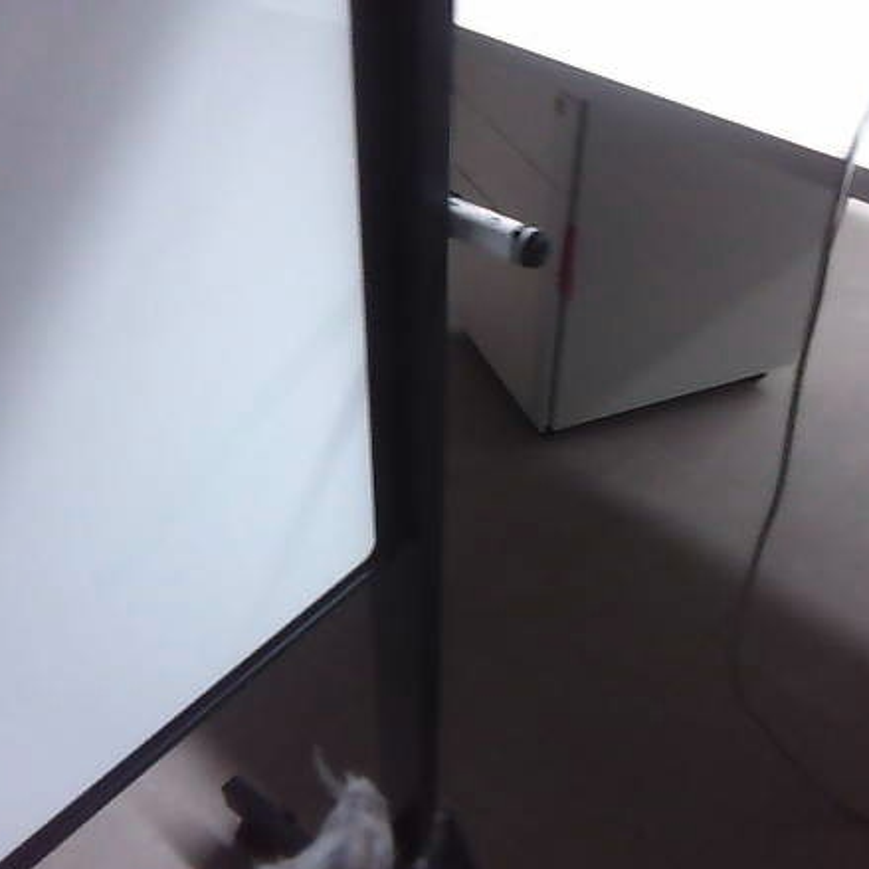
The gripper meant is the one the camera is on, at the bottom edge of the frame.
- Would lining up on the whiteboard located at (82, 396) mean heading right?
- no
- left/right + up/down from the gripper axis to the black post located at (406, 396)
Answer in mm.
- left by 33 mm and down by 88 mm
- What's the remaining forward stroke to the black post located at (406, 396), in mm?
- about 314 mm
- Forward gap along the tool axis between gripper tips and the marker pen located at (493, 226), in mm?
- about 295 mm
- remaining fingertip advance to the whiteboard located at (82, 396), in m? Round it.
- about 0.19 m
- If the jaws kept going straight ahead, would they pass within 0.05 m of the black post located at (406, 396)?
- no
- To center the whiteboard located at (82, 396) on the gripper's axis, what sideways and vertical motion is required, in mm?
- left by 118 mm and down by 33 mm
